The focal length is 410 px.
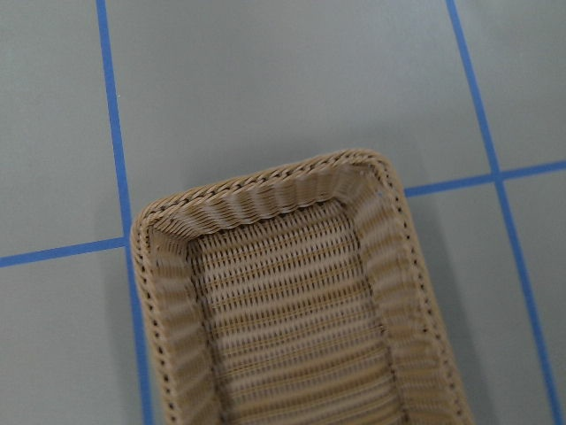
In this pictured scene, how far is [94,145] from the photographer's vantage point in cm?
44.0

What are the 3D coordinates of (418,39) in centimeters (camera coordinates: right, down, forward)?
(15.8, -20.4, 47.9)

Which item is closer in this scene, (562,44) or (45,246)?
(45,246)

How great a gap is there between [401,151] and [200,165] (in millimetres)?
220

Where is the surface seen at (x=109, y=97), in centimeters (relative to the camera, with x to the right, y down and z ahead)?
(-19.1, -12.8, 45.0)

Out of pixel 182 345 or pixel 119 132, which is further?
pixel 119 132

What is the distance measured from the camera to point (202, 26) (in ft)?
1.541

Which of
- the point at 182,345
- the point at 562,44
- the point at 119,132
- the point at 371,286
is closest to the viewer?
the point at 182,345

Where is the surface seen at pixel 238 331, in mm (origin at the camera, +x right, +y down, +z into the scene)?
(-44, 115, 403)

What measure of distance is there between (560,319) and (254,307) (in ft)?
1.056

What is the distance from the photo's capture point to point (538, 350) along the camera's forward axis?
424 mm

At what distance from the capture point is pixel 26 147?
437 millimetres

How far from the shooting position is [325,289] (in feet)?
1.342

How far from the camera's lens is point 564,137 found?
0.466 metres

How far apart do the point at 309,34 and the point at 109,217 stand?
0.302 m

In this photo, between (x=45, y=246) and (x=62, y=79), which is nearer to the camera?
(x=45, y=246)

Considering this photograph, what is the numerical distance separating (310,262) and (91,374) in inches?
9.42

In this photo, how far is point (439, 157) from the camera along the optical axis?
1.493 feet

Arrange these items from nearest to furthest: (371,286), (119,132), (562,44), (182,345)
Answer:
(182,345) < (371,286) < (119,132) < (562,44)

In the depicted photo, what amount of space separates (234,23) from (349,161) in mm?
228

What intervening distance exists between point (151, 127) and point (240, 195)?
14.7 centimetres

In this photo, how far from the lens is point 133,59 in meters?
0.459

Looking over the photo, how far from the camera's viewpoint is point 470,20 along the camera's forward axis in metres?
0.486
